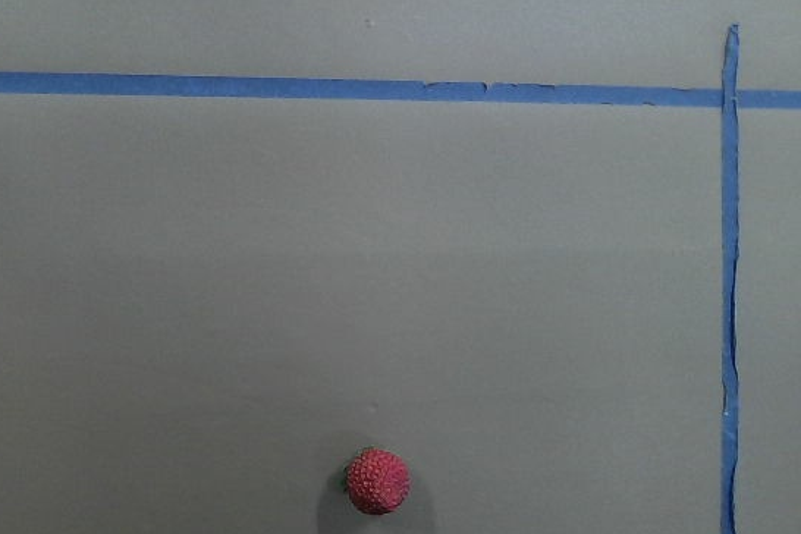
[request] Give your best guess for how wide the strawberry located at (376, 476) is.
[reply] The strawberry located at (376, 476): about 3.1 cm.
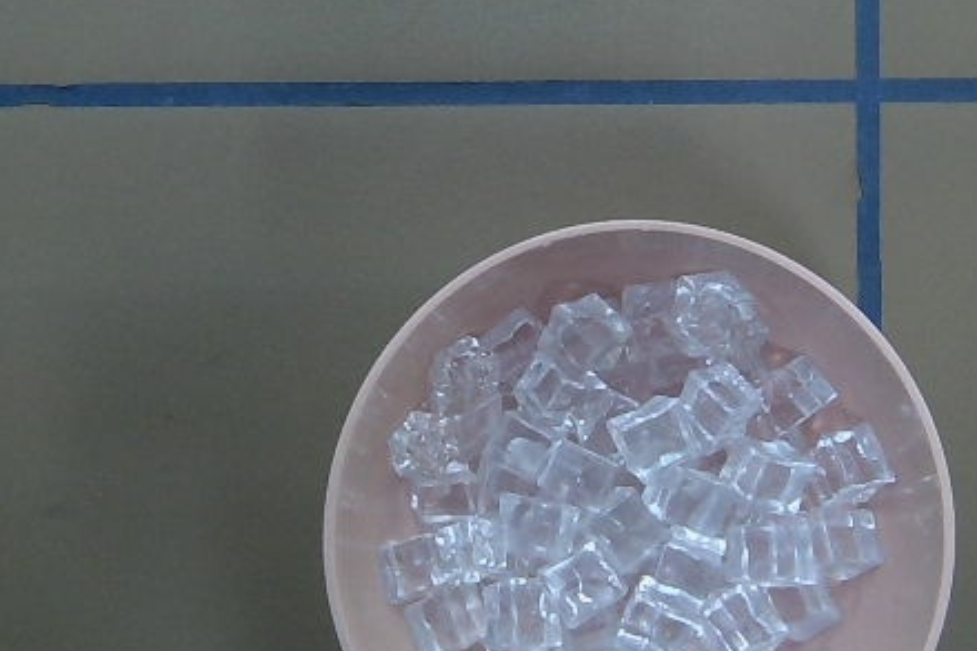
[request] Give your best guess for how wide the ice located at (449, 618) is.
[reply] The ice located at (449, 618): about 2.7 cm.
